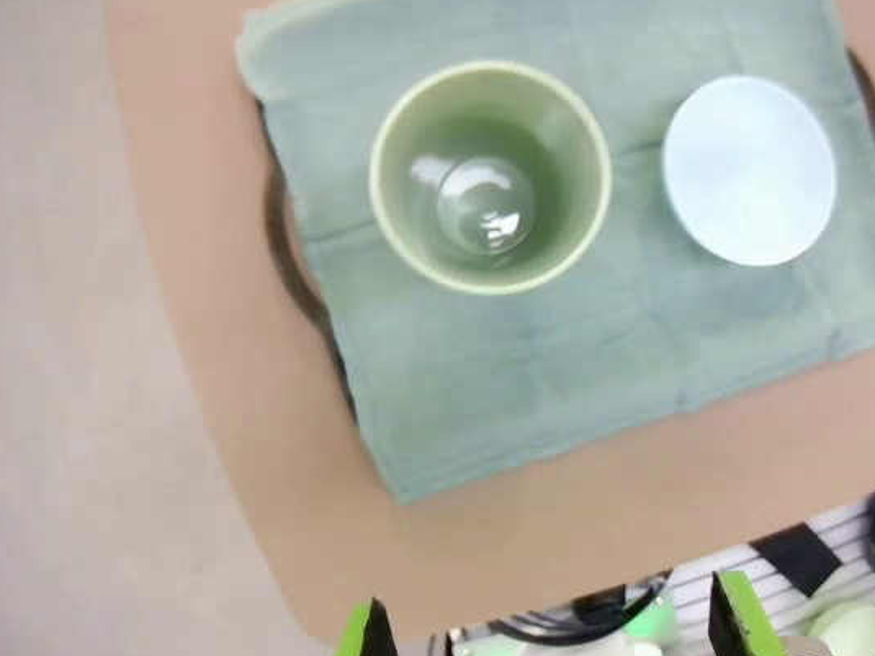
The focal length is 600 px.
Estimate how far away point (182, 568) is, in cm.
130.4
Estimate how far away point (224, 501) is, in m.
1.247
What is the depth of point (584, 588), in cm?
43.5
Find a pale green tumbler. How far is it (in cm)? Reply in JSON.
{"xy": [489, 179], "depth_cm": 35.5}
